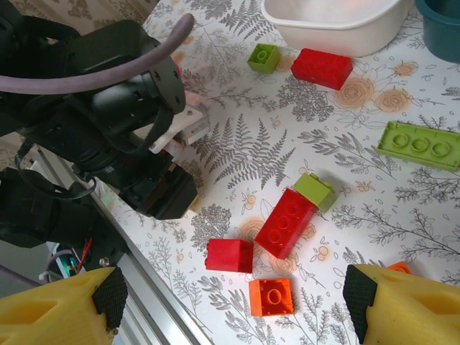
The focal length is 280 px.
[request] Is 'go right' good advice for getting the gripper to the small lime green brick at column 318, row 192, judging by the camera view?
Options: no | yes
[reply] yes
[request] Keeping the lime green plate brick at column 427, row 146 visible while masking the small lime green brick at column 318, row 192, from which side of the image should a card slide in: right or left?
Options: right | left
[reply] left
